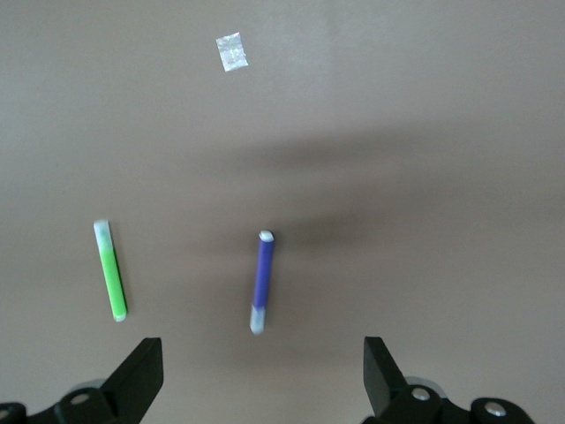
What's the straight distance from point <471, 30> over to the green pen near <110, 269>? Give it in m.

My estimate is 0.45 m.

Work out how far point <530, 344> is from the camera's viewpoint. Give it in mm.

Point <530, 344> sits about 399 mm away.

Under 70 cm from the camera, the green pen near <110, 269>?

Yep

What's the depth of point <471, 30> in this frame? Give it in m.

The camera is 0.30 m from point <471, 30>.

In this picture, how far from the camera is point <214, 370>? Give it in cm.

46 cm.

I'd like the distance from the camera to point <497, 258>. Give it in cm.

37 cm from the camera.

